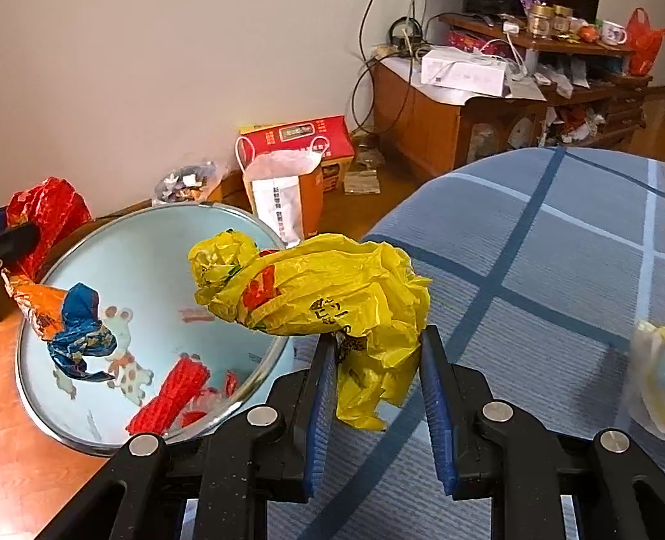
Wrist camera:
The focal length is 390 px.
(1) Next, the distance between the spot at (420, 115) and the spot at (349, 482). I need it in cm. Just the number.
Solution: 124.4
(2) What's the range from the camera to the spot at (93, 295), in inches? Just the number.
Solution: 6.7
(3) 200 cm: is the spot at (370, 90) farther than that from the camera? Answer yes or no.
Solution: no
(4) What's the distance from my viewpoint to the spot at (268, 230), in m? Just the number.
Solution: 0.299
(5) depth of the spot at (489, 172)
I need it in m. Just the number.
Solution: 0.318
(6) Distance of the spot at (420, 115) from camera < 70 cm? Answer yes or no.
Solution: no
